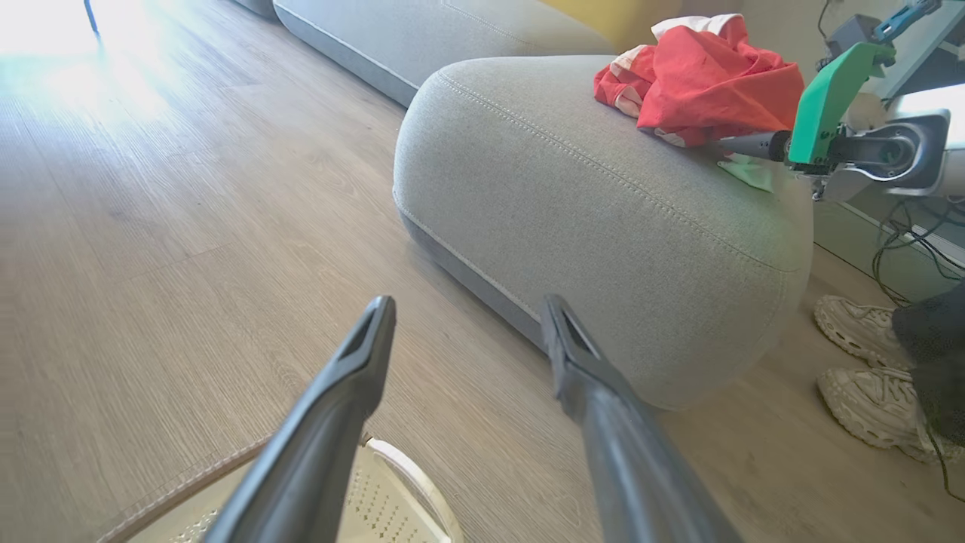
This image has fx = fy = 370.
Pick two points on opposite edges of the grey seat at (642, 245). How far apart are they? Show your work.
Real span ≈ 53.8 cm
Endpoints: (413, 101), (782, 333)
Span in the image = sqrt((782 - 413)^2 + (333 - 101)^2) = 436 px
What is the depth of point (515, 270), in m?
0.509
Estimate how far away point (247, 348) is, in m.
0.500
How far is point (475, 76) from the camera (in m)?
0.493
